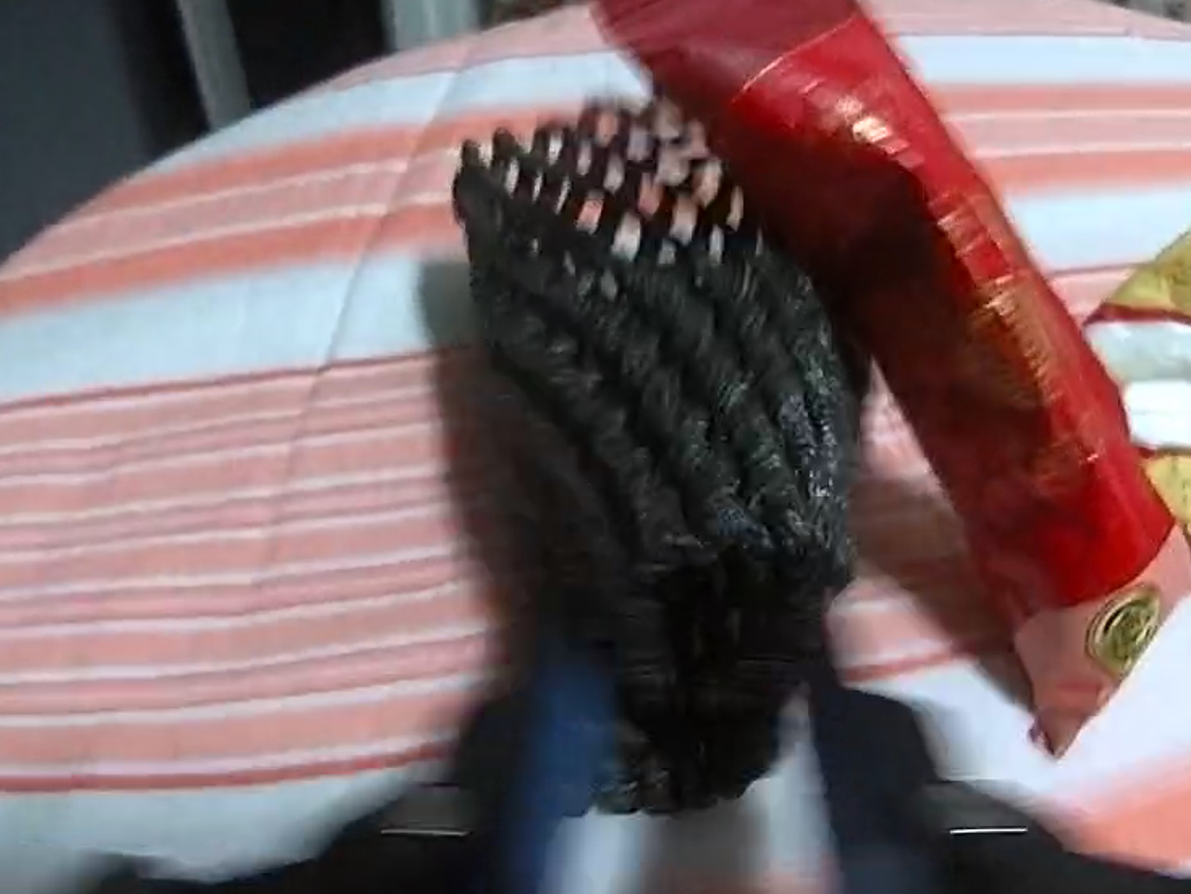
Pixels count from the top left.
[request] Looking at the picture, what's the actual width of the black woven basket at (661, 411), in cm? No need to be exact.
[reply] 5
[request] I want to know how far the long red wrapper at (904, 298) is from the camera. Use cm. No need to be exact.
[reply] 13
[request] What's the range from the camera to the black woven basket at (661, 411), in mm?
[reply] 119
